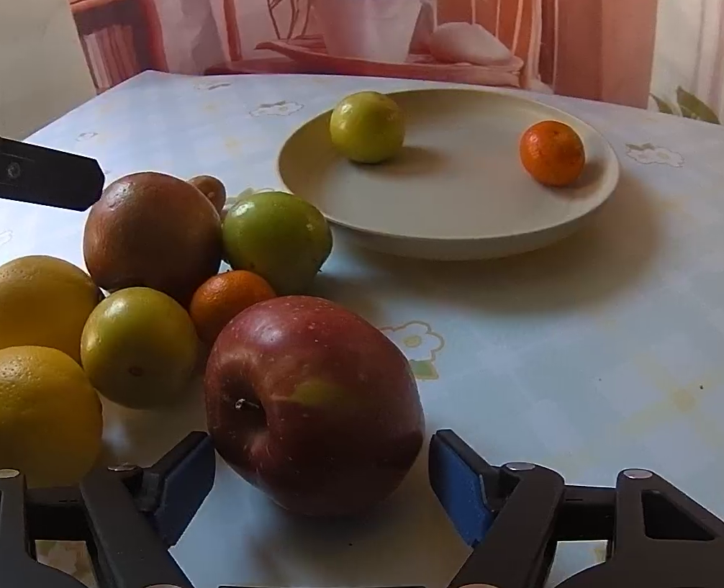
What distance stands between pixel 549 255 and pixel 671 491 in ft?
0.618

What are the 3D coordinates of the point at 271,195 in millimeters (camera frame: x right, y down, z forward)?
(-39, -43, 229)

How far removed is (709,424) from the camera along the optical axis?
0.553 feet

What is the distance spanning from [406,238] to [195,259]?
8.9 centimetres

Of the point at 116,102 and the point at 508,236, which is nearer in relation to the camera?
the point at 508,236

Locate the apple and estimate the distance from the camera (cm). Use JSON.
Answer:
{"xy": [311, 402], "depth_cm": 11.7}

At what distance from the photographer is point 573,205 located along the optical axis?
0.276 metres

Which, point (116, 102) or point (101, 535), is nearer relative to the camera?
point (101, 535)

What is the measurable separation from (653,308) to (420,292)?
0.356 feet

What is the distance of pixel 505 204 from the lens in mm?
282

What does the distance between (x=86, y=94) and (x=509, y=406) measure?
42.73 inches

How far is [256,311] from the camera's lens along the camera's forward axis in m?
0.134

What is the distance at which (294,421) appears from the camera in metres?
0.116

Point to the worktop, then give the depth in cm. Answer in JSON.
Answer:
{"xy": [635, 352], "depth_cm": 20.1}

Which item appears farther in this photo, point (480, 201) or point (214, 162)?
point (214, 162)

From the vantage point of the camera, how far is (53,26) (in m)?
0.845

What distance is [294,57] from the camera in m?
0.643

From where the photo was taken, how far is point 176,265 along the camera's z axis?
0.213 meters

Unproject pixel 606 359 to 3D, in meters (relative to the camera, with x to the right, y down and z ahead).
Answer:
(0.098, 0.025, 0.200)
